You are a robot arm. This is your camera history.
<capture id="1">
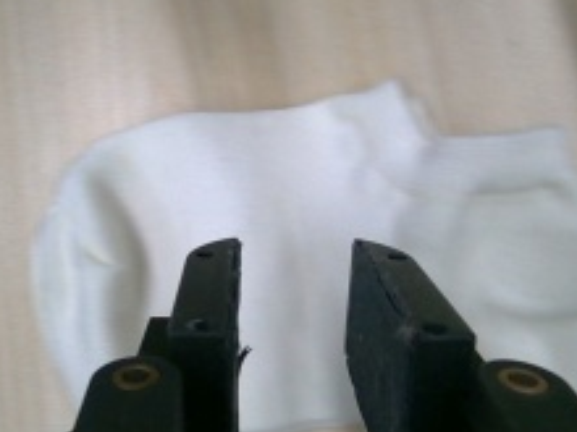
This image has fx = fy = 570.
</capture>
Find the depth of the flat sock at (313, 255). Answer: 15.8 cm
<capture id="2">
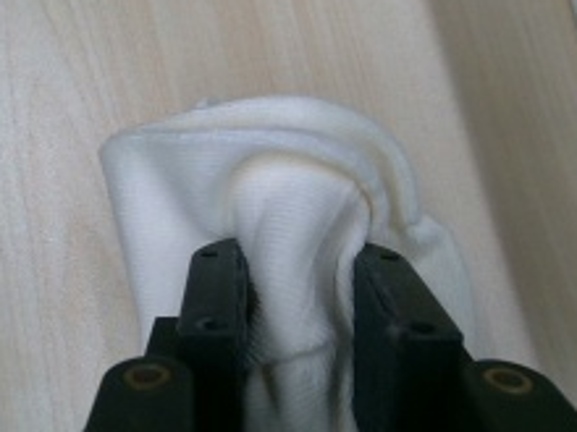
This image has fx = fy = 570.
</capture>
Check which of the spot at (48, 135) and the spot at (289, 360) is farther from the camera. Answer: the spot at (48, 135)
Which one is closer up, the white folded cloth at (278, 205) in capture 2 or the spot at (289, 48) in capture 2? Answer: the white folded cloth at (278, 205) in capture 2
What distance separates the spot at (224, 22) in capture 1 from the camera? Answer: 17.5 cm
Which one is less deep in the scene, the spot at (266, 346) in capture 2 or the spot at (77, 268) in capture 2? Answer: the spot at (266, 346) in capture 2
